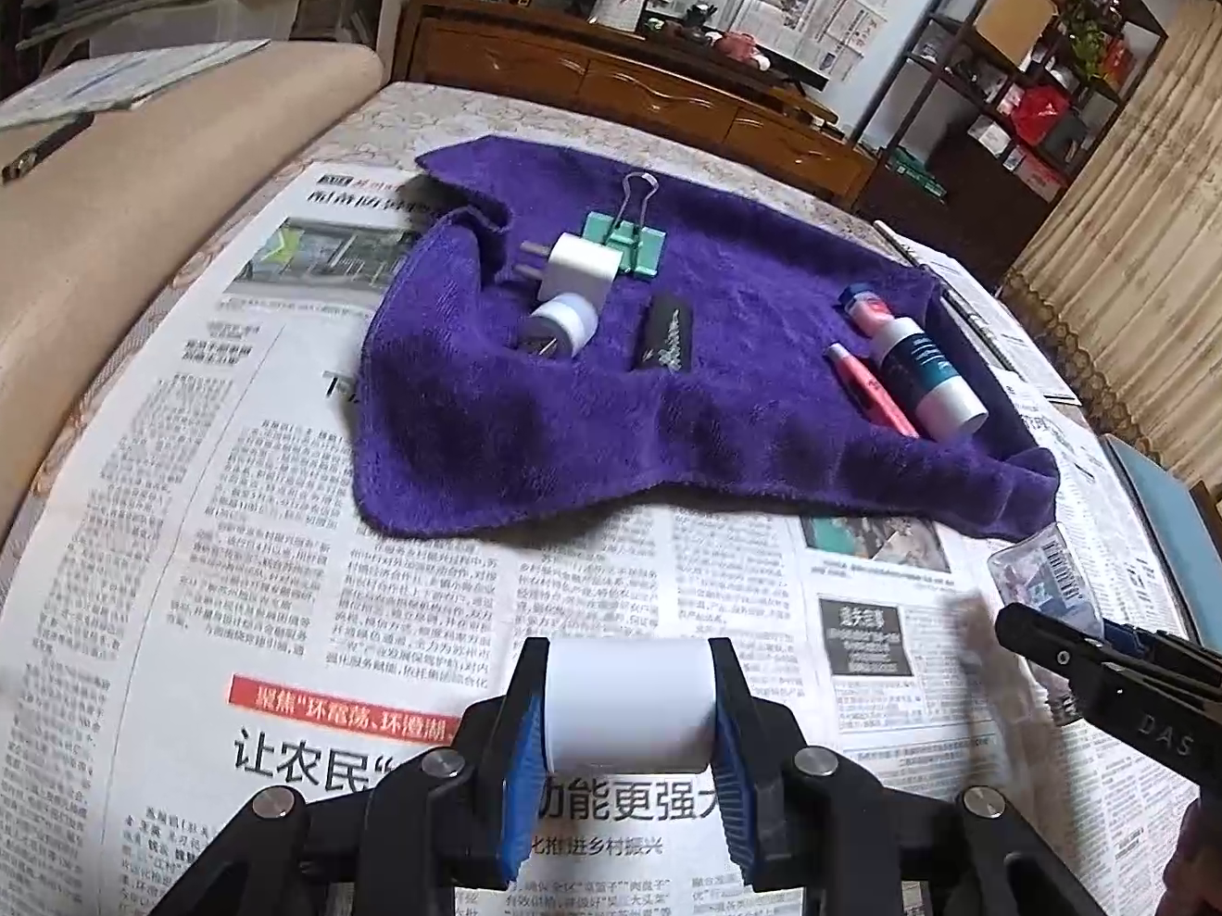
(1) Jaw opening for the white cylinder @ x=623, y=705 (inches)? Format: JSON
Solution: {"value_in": 1.2}
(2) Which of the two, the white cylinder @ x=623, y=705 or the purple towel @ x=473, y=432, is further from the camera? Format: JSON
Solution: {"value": "purple towel"}
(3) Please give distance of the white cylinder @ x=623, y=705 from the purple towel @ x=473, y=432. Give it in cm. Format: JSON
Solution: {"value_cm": 9.1}
